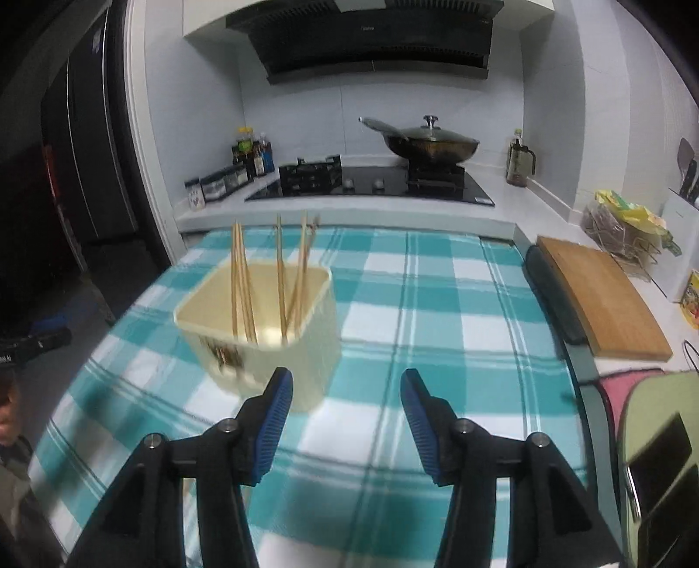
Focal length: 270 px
(1) What's the camera depth reading for pixel (511, 427)?
Solution: 24.4 centimeters.
(2) Give the depth of pixel (430, 131) relative to the camera.
Solution: 67.2 centimeters or so.
(3) Of pixel (191, 330) and pixel (359, 408), which one is farther from the camera?
Solution: Pixel (359, 408), I'd say.
(4) At what distance from the camera does pixel (284, 173) appear?
Solution: Approximately 83.8 centimeters.
(5) What's the range from the camera to pixel (395, 386)?
Solution: 31.4 centimeters, roughly.
(6) Camera distance of pixel (367, 410)?
Solution: 29.2 centimeters, roughly.
(7) I'm wondering how far pixel (367, 410) is from pixel (430, 131).
Solution: My estimate is 78.7 centimeters.
